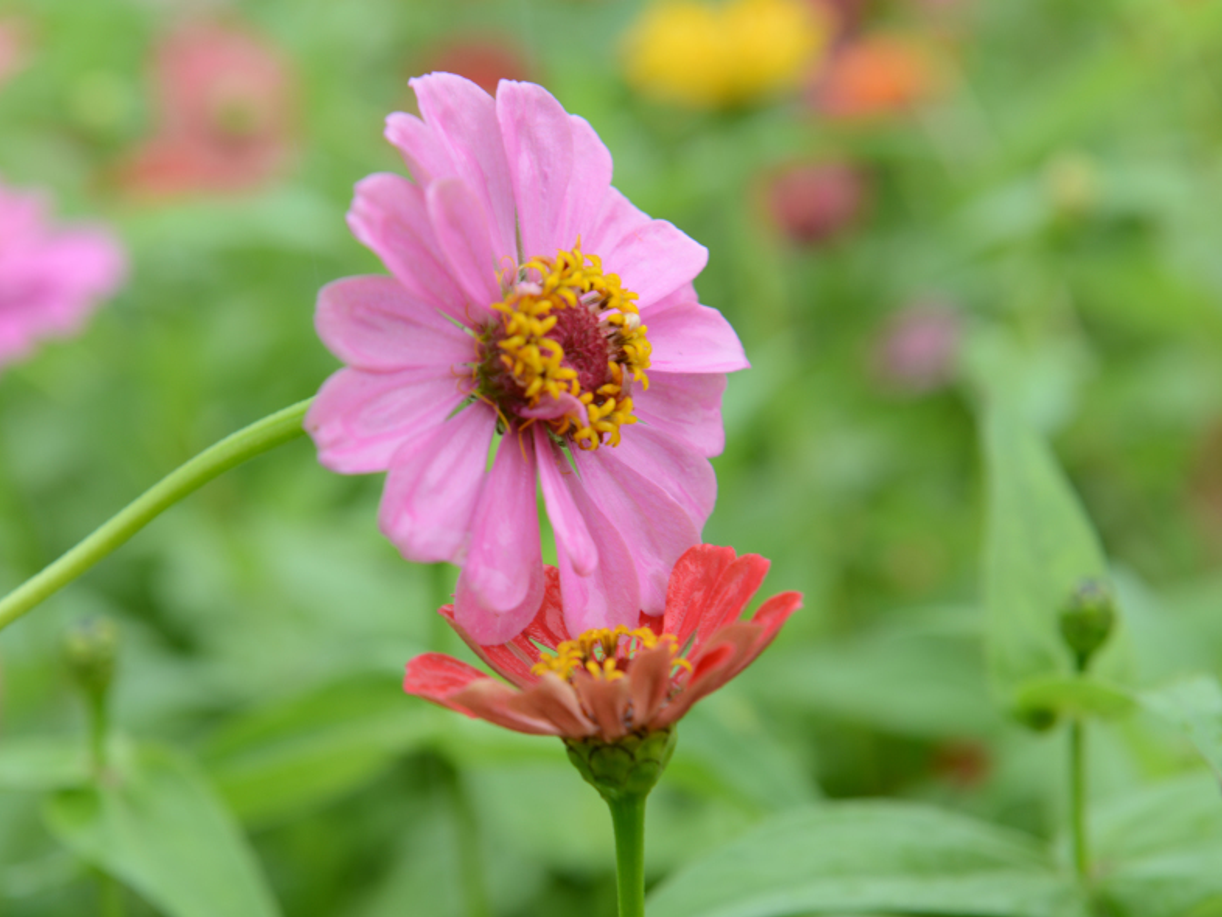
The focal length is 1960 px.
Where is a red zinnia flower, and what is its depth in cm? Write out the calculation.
Position in the image: (616, 658)
Edge pixels: (409, 692), (801, 600)
Size in pixels = √((801 - 409)² + (692 - 600)²) = 403 px
True size ≈ 3.9 cm
Depth = focal length · true size / size in pixels = 1960 · 3.9 / 403 = 19.0 cm
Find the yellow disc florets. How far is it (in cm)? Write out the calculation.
Position in the image: (565, 348)
Edge pixels: (549, 258), (585, 449)
Size in pixels = √((585 - 549)² + (449 - 258)²) = 194 px
True size ≈ 2.0 cm
Depth = focal length · true size / size in pixels = 1960 · 2.0 / 194 = 20.2 cm
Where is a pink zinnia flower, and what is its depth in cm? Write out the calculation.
Position in the image: (523, 366)
Edge pixels: (456, 78), (585, 627)
Size in pixels = √((585 - 456)² + (627 - 78)²) = 564 px
True size ≈ 5.7 cm
Depth = focal length · true size / size in pixels = 1960 · 5.7 / 564 = 19.8 cm
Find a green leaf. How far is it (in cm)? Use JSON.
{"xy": [855, 872], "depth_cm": 23.5}
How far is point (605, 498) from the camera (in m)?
0.20
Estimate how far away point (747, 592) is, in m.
0.20
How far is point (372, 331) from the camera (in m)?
0.19
